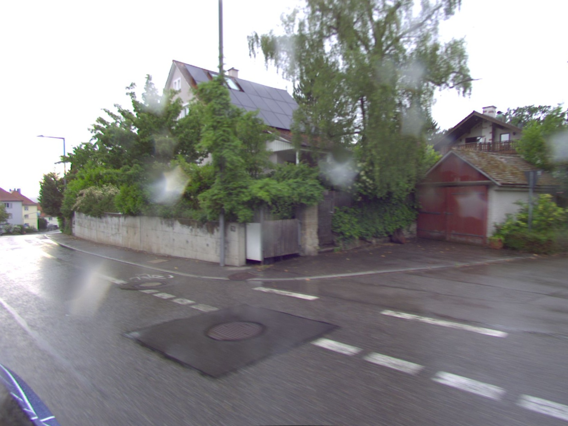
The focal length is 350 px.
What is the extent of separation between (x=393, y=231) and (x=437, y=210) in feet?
8.92

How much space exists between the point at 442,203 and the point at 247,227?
351 inches

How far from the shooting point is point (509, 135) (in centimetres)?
3722

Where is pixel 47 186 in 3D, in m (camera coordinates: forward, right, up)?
(30.82, -19.91, 2.15)

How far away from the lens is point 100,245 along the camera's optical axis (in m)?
18.2

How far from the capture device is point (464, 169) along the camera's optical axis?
13802mm

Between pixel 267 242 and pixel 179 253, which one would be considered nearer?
pixel 267 242

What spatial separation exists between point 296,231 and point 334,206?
2032mm

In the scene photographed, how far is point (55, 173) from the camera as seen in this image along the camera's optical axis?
33397mm

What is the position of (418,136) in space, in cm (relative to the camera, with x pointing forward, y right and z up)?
(1046, 404, 223)

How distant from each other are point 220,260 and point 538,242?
10.3 meters

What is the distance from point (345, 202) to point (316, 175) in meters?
1.36

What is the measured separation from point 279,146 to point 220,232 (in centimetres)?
1010

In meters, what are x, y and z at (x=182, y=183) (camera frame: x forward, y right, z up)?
(12.86, -3.61, 1.03)

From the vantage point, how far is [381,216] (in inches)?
525

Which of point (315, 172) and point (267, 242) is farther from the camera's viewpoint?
point (315, 172)

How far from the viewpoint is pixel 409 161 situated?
11.5m

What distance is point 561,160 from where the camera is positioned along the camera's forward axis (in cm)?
1553

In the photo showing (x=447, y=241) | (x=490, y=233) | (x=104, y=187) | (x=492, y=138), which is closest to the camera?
(x=490, y=233)

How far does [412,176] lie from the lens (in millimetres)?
10788

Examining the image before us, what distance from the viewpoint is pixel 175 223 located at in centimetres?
1246

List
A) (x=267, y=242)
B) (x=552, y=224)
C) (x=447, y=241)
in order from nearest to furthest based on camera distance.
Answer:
(x=267, y=242), (x=552, y=224), (x=447, y=241)

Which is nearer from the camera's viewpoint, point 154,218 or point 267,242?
point 267,242
